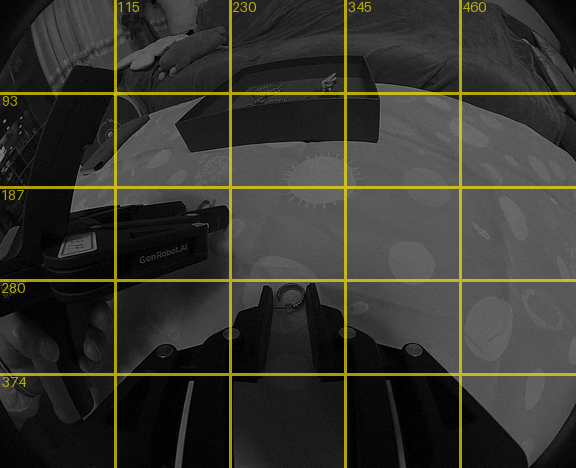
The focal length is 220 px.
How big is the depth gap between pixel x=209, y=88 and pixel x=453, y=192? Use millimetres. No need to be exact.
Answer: 633 mm
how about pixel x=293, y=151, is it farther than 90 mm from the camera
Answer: yes
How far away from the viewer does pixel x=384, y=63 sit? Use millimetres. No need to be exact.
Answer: 531 mm
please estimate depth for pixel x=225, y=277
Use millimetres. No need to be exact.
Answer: 153 mm
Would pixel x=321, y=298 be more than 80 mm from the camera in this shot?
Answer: yes
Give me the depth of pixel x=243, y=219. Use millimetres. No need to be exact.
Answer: 181 mm
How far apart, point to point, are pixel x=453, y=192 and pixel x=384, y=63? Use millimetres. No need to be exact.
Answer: 679 mm
